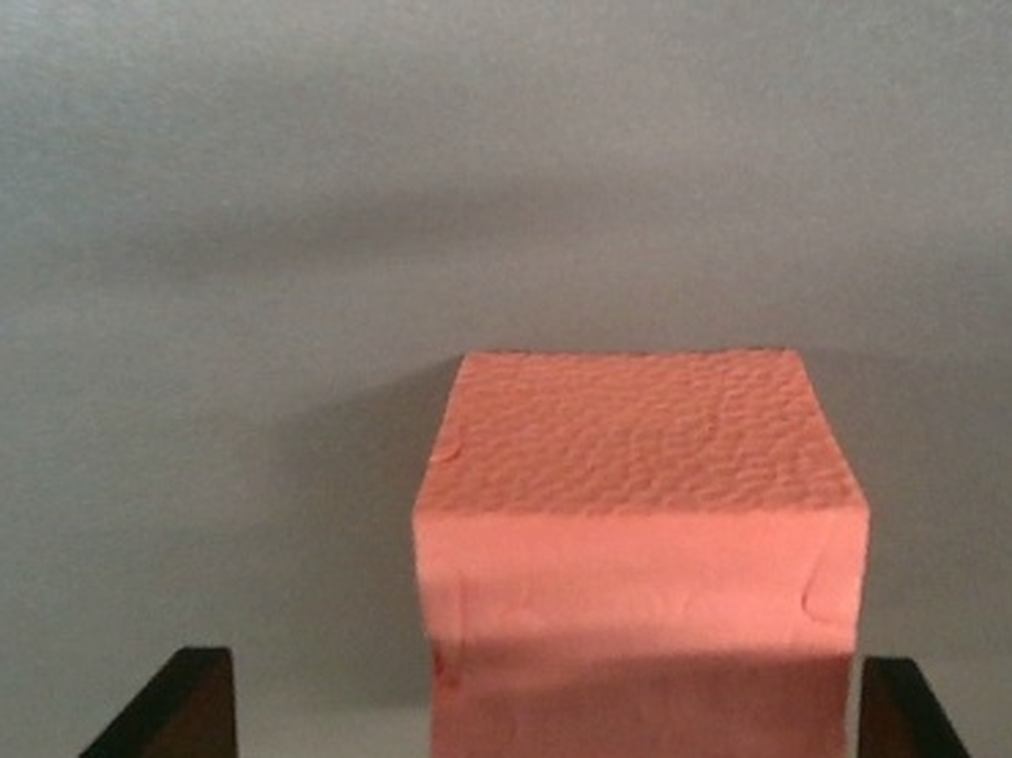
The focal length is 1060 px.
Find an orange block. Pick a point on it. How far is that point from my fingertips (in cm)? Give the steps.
Where the fingertips would meet: pixel (549, 716), depth ≈ 16.4 cm
Orange block: pixel (641, 589), depth ≈ 13.4 cm
Ahead = object depth - fingertip depth = 13.4 - 16.4 = -3.0 cm
Right of the fingertips ≈ 1.4 cm
Down from the fingertips ≈ -2.8 cm
Straight-line distance = √(ahead² + right² + down²) = √((-3.0)² + 1.4² + (-2.8)²) = 4.3 cm
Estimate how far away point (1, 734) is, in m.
0.212
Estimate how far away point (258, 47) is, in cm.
17.0
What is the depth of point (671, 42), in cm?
17.0
